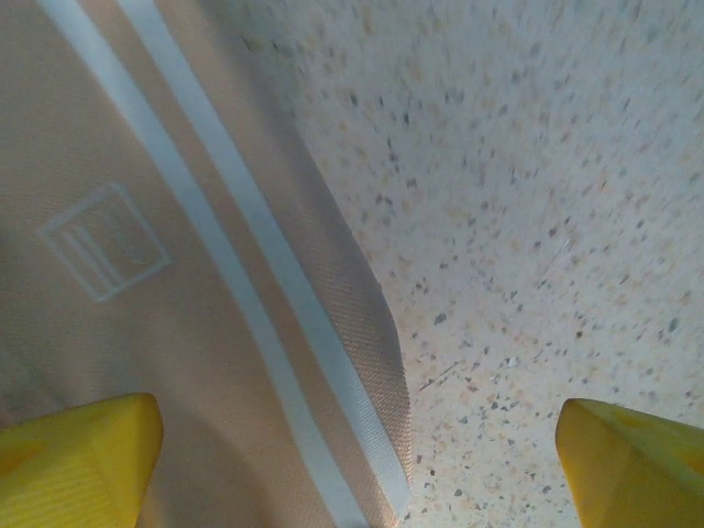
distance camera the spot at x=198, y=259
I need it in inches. roughly 4.3 in
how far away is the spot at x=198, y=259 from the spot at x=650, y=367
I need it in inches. roughly 6.5 in
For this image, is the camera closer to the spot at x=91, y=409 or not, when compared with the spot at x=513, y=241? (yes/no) yes
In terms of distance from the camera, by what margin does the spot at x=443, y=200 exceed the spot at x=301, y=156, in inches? roughly 0.9 in
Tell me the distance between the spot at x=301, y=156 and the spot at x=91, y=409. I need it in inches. roughly 2.9 in
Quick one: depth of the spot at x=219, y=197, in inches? roughly 4.2 in
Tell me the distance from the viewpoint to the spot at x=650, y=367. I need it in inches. roughly 6.3 in
